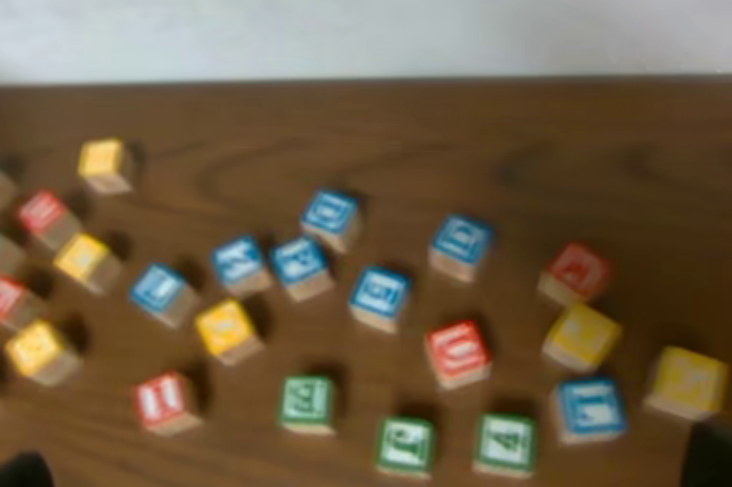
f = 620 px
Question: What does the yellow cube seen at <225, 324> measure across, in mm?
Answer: About 32 mm.

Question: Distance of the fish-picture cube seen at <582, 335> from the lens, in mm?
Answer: About 375 mm.

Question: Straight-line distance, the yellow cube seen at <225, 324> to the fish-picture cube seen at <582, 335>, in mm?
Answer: About 229 mm.

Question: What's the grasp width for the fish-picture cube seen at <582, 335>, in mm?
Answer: About 34 mm.

